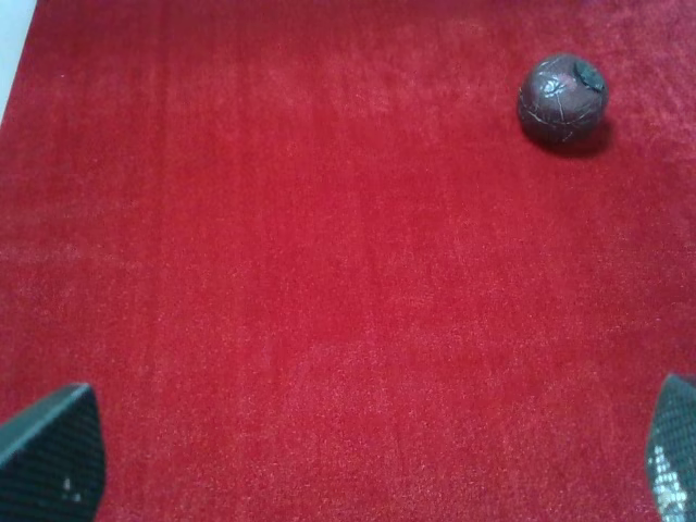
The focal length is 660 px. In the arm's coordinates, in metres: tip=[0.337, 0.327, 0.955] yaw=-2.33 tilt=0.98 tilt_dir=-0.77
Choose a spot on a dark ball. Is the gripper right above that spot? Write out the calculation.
Dark ball: at (563, 95)
Going straight down, the gripper lands: below the image
Gap right in the image ≈ 0.140 m
Gap up in the image ≈ 0.288 m
Image right, in the arm's axes = (cos(yaw), sin(yaw)) = (cos(-2.33), sin(-2.33)) = (-0.688, -0.725)
Image up, in the arm's axes = (-sin(yaw), cos(yaw)) = (0.725, -0.688)
Move = gap right × image right + gap up × image up = 0.140 × (-0.688, -0.725) + 0.288 × (0.725, -0.688) = (0.112, -0.300) m
New position = tip + move = (0.337, 0.327) + (0.112, -0.300) = (0.449, 0.027) m
Length of the move = √(0.112² + (-0.300)²) = 0.320 m
Lined up (within 0.02 m)? 0.320 ≥ 0.02, so no
